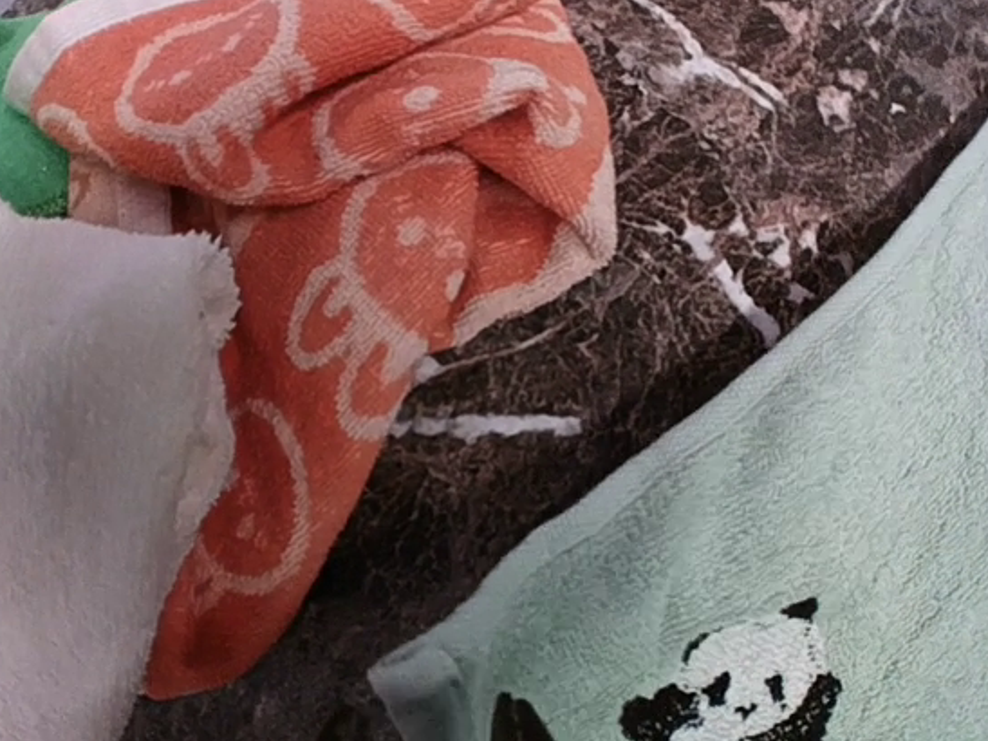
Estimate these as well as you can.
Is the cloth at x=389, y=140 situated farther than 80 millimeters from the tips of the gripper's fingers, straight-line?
yep
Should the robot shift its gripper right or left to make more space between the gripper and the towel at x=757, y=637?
left
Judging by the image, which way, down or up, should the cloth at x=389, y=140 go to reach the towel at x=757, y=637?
down
